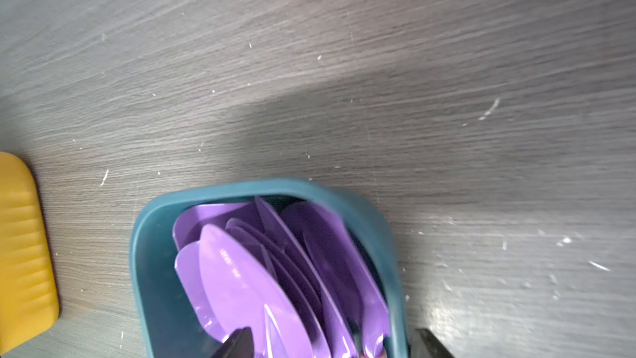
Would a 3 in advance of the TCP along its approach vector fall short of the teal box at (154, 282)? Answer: nope
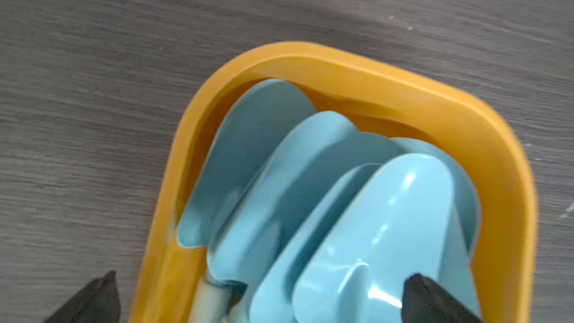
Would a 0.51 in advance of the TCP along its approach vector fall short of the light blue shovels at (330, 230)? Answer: yep
